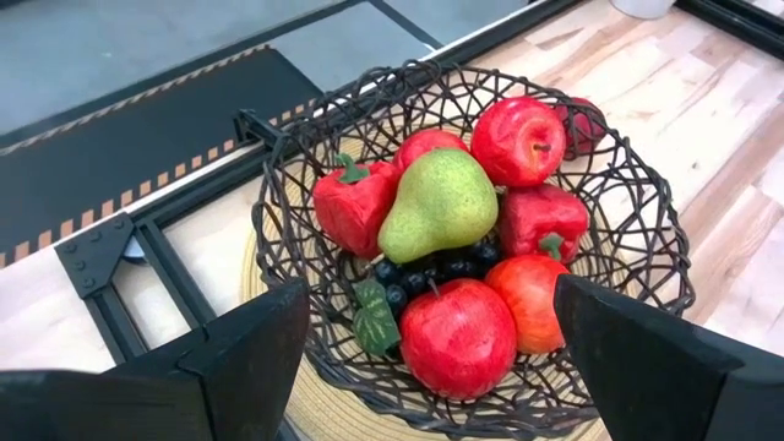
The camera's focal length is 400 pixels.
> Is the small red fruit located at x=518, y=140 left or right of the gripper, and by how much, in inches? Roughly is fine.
right: 4
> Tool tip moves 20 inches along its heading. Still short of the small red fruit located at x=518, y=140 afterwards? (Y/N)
N
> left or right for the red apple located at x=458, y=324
right
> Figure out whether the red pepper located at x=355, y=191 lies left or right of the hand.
left
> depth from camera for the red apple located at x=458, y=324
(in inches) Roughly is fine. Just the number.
10
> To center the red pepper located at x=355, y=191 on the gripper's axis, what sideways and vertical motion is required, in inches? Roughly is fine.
left: 2, then down: 1
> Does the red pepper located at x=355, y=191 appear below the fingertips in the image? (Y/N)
N
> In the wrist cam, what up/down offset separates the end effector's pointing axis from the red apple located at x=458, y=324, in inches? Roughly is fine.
down: 4
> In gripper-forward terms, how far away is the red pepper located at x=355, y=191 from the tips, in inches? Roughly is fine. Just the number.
8
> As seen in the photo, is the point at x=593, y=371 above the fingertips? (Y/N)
N
